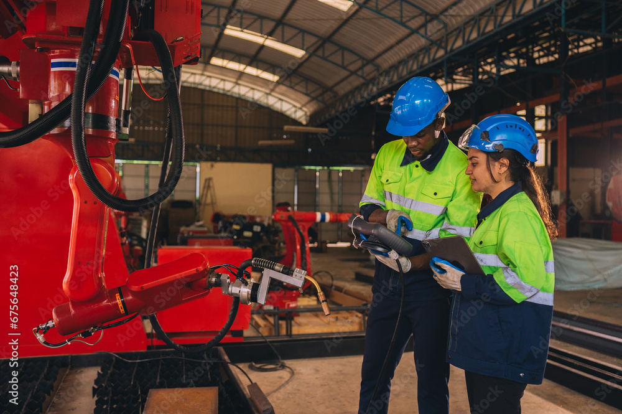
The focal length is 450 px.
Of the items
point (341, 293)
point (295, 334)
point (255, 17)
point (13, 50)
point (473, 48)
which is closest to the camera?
point (13, 50)

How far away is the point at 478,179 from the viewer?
204 centimetres

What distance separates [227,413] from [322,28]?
13607 mm

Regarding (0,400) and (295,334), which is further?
(295,334)

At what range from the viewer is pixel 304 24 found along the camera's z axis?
14516 millimetres

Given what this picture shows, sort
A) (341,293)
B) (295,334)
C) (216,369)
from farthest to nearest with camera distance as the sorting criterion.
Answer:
(341,293), (295,334), (216,369)

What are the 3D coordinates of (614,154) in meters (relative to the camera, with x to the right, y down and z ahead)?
(8.46, -1.45, 12.62)

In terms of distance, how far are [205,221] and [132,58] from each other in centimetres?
2037

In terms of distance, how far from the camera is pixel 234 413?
2617mm

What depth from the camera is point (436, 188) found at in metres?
2.27

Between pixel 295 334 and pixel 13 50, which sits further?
pixel 295 334

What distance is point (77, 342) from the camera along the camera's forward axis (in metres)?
3.56

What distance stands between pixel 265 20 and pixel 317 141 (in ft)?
28.6

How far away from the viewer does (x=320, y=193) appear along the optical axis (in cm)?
2309

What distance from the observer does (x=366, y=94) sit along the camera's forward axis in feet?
52.9

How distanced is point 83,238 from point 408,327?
1598 millimetres

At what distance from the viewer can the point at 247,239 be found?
1033 centimetres

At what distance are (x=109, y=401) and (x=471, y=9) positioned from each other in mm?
10960

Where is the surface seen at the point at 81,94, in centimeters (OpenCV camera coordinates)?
(-71, -35, 141)

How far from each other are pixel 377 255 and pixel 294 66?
1694cm

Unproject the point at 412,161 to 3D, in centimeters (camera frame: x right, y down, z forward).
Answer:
(53, -24, 239)

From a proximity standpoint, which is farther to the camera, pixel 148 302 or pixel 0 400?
pixel 0 400

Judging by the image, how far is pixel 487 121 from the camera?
6.62 feet
